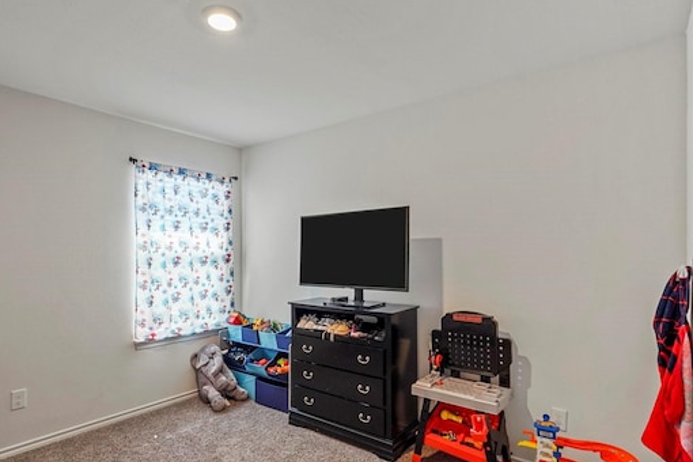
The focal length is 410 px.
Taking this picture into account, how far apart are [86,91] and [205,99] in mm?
775

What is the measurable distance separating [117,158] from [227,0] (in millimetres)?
1923

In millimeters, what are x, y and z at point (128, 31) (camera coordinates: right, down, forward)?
(-1082, -980, 2019)

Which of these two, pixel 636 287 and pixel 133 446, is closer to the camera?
pixel 636 287

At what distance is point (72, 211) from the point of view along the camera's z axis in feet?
9.44

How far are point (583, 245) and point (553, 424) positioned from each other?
3.26ft

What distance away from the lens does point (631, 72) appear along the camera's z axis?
2285 mm

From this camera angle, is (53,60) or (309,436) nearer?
(53,60)

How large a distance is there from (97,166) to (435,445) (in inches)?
121

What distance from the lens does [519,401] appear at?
98.5 inches

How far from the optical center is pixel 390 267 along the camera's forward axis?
9.06 ft

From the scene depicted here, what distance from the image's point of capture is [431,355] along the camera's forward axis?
8.89 ft

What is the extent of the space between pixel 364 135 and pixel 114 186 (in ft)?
6.61

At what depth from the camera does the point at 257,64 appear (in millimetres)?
2393

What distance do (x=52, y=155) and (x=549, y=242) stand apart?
3326 mm

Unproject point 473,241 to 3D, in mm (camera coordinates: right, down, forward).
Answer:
(836, 73, 2748)

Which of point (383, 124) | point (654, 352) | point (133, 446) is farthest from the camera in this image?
point (383, 124)

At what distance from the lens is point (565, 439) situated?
7.02 feet

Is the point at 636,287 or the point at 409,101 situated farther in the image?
the point at 409,101

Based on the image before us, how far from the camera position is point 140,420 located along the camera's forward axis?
305cm

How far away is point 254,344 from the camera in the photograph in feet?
11.9

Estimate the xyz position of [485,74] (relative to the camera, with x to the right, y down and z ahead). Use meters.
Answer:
(0.84, -0.95, 2.59)

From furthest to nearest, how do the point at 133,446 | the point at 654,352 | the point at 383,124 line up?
the point at 383,124, the point at 133,446, the point at 654,352
